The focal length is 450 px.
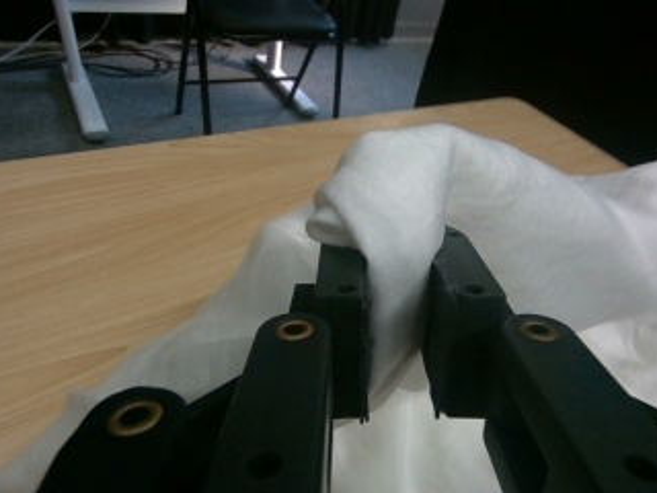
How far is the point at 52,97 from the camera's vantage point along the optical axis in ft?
5.242

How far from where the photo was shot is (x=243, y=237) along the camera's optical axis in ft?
1.061

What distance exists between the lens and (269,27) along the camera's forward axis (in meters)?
1.194

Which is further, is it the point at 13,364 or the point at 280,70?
the point at 280,70

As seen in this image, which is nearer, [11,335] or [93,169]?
[11,335]

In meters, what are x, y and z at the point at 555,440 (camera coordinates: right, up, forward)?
(0.027, -0.023, 0.051)

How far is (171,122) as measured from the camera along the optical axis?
1.581 metres

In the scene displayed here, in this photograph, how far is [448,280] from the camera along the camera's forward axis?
0.081m

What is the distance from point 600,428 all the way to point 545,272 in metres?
0.094

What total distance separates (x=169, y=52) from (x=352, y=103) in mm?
840

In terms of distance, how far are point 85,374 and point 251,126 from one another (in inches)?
59.59

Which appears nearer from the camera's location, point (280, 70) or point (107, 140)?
point (107, 140)

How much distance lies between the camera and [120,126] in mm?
1514

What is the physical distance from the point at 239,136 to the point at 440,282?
1.221ft

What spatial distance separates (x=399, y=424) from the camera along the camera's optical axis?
0.227 metres

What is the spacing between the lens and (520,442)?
0.212ft

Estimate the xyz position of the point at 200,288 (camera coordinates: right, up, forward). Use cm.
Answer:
(-8.0, -2.6, 28.3)

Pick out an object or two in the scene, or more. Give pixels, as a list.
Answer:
- cloth (448, 196)
